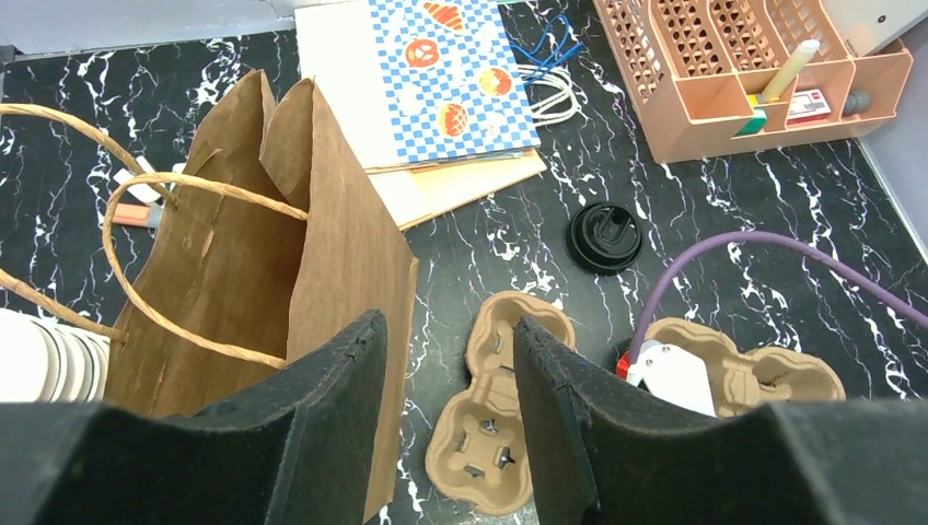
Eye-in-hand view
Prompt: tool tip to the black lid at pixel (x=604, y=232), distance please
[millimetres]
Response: 443 millimetres.

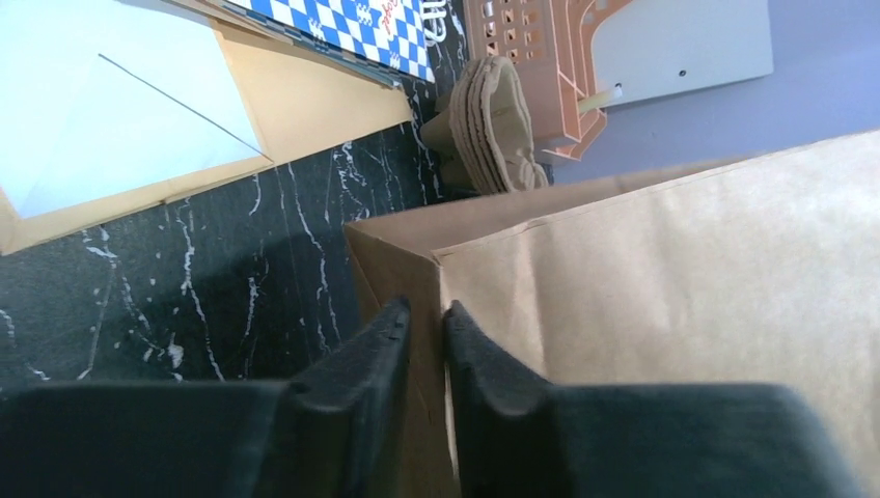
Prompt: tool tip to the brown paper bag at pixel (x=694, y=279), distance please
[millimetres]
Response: 126 millimetres.

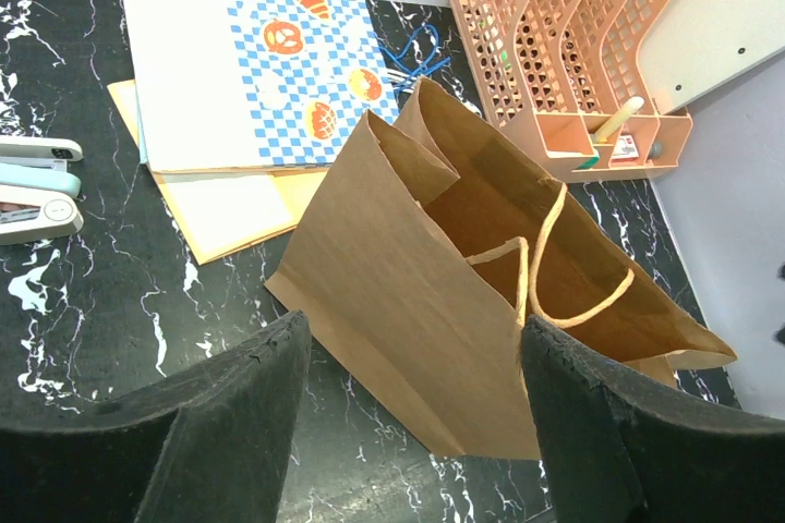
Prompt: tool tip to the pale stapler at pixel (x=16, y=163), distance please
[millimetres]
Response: 443 millimetres.

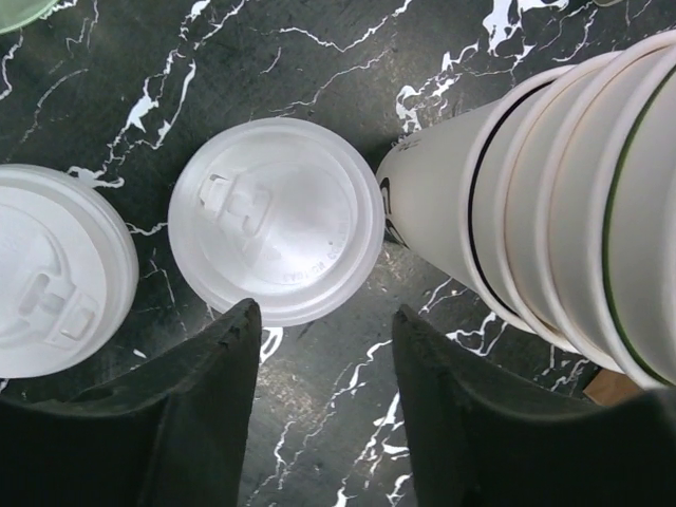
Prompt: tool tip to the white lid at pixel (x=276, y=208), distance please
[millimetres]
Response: 68 millimetres.

